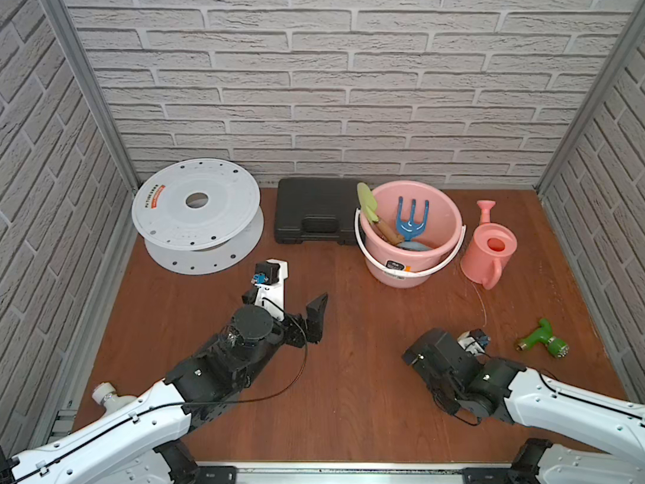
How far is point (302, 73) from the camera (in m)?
0.993
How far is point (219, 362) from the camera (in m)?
0.588
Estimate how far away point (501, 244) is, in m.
0.962
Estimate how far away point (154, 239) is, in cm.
98.3
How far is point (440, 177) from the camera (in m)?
1.257
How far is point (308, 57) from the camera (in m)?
0.966
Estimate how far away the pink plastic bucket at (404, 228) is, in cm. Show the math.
Edge pixels: (366, 267), (443, 190)
Actual size ≈ 24.7 cm
Size in pixels = √((443 - 366)² + (267 - 190)²) = 109 px
Focal length ≈ 430 px
Depth = focal length × actual size / size in pixels = 430 × 24.7 / 109 = 97.4 cm
